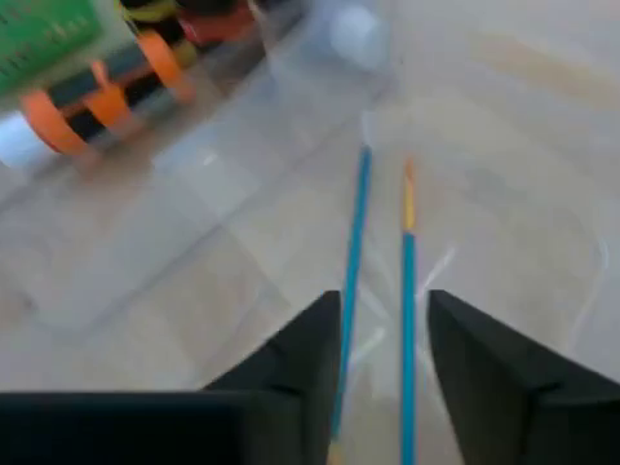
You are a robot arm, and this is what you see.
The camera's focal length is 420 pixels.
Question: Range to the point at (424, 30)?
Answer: 0.243 meters

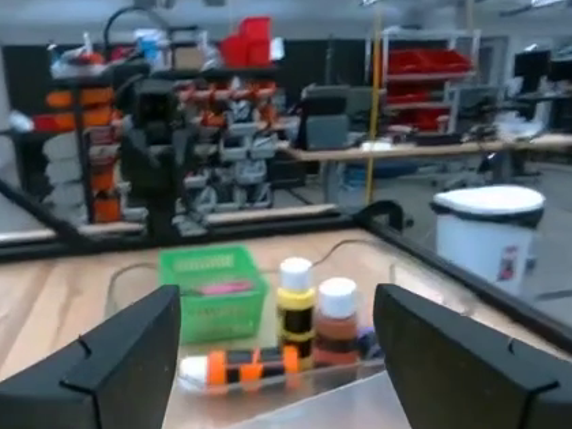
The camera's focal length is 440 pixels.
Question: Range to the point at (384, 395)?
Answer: 0.373 meters

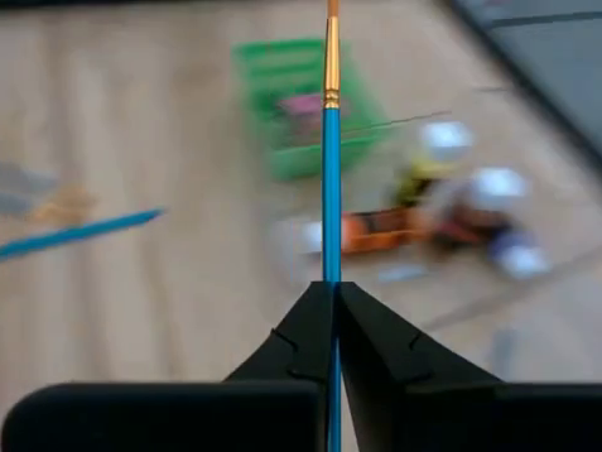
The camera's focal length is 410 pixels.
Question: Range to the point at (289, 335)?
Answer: 0.073 meters

